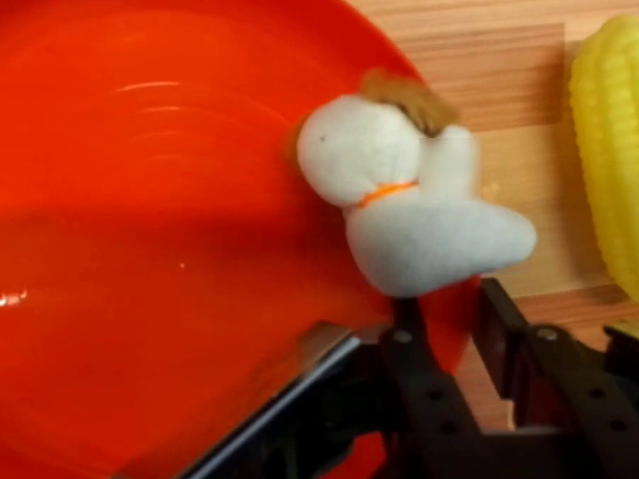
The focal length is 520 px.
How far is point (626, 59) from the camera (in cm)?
13.9
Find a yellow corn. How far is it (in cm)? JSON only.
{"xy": [630, 84], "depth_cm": 13.9}
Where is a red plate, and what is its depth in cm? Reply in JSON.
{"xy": [131, 258], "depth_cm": 16.9}
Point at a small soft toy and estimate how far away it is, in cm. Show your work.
Location: (387, 157)
Endpoints: (347, 95), (466, 278)
Size in pixels = sqrt((466 - 347)^2 + (278 - 95)^2) = 218 px
Real size ≈ 6.2 cm
Depth = focal length * real size / size in pixels = 520 * 6.2 / 218 = 14.8 cm
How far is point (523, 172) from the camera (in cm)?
17.8
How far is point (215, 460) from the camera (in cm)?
8.5
